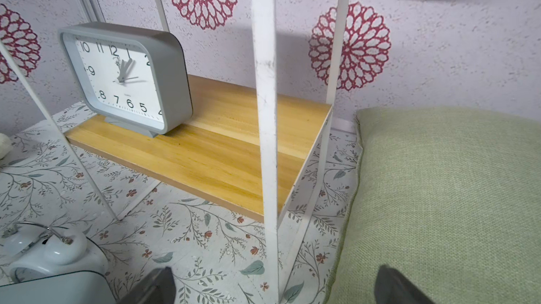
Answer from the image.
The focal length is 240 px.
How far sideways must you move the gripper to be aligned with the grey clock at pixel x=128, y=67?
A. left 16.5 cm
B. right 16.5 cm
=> A
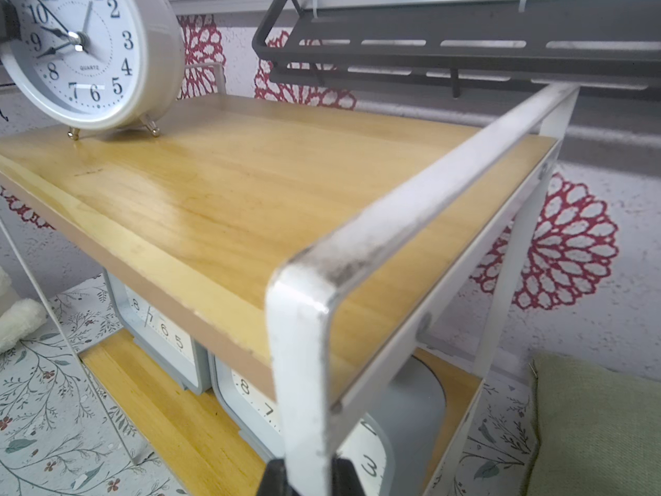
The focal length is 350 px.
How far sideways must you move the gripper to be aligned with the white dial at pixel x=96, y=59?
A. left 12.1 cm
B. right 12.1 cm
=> A
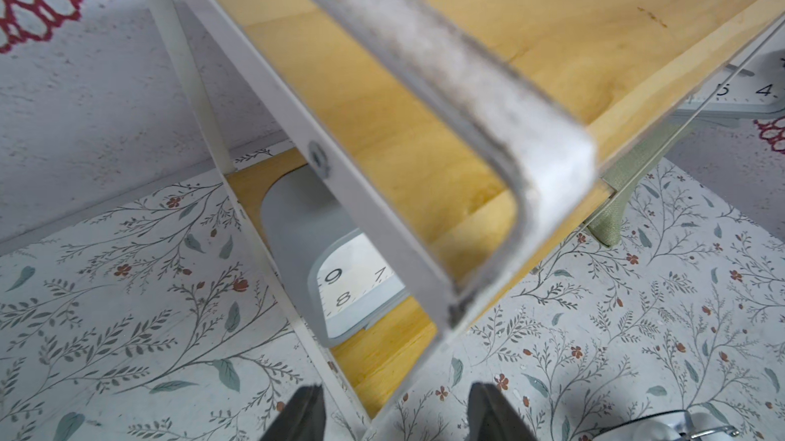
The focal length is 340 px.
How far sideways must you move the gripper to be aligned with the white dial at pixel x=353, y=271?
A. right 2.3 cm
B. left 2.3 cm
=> B
